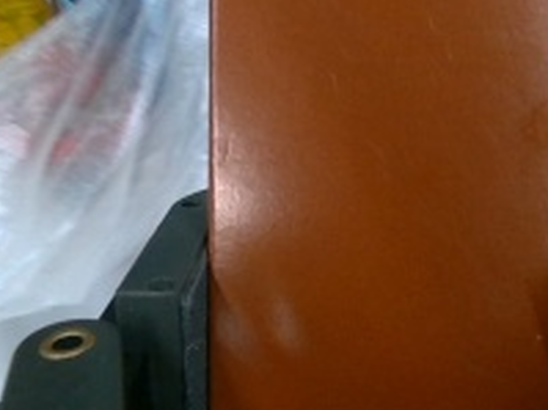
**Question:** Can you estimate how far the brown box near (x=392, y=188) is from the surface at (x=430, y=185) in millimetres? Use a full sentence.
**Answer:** The distance separating the surface at (x=430, y=185) and the brown box near (x=392, y=188) is roughly 5 millimetres.

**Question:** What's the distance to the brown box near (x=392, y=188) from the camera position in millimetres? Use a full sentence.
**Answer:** From the lens, the brown box near (x=392, y=188) is about 79 millimetres away.

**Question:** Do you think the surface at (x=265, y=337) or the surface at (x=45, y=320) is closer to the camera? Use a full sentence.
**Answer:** Comparing the surface at (x=265, y=337) and the surface at (x=45, y=320), the smaller distance from the camera belongs to the surface at (x=265, y=337).

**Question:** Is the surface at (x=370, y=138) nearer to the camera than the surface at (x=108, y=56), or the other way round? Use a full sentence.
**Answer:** Between the surface at (x=108, y=56) and the surface at (x=370, y=138), the one that comes first in depth is the surface at (x=370, y=138).

